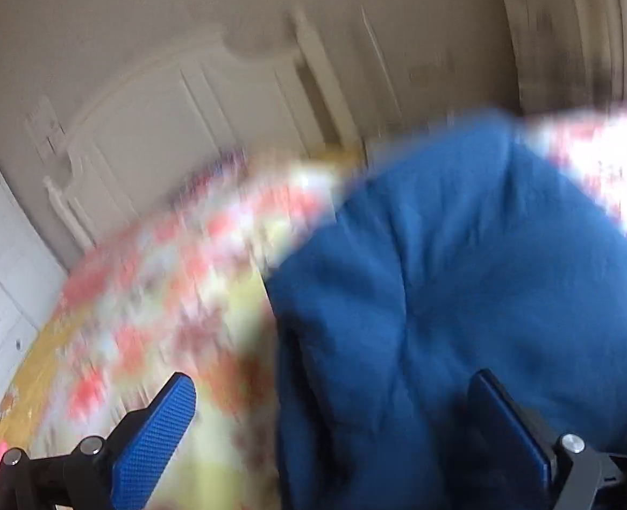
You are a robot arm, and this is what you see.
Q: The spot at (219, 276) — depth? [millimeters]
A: 389 mm
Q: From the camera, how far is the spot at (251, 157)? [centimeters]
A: 117.7 cm
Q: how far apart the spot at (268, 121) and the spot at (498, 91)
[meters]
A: 0.892 m
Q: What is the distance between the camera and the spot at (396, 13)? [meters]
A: 0.909 m
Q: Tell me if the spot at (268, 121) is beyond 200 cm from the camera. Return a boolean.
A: false
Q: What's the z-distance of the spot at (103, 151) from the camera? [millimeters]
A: 1207 mm
